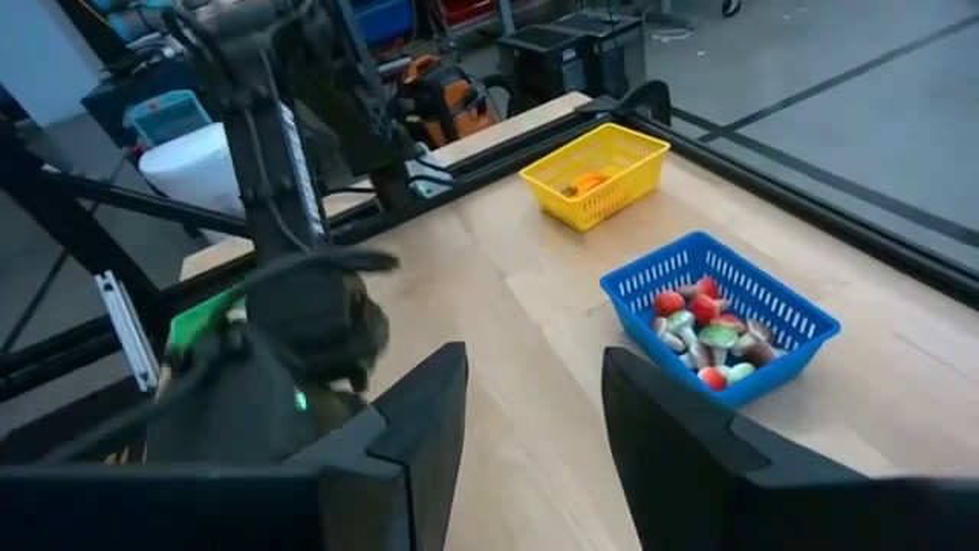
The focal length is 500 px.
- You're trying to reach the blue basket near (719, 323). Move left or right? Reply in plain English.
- The answer is right.
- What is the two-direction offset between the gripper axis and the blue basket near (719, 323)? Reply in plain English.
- It's 7.0 inches to the right and 4.9 inches down.
